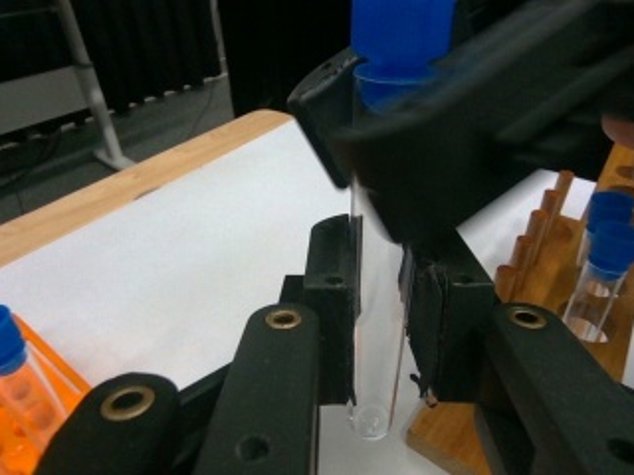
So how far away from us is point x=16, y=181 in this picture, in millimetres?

1713 mm

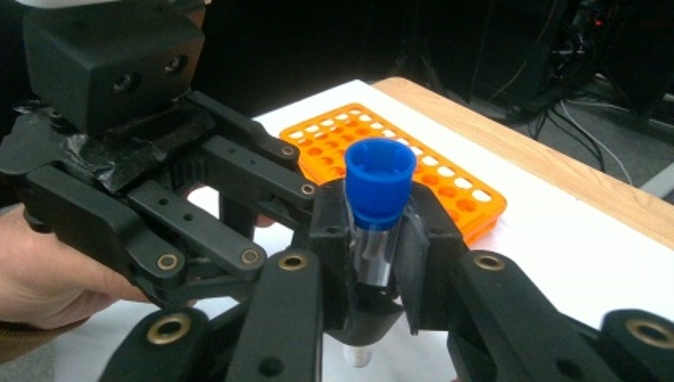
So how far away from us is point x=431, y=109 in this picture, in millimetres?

570 mm

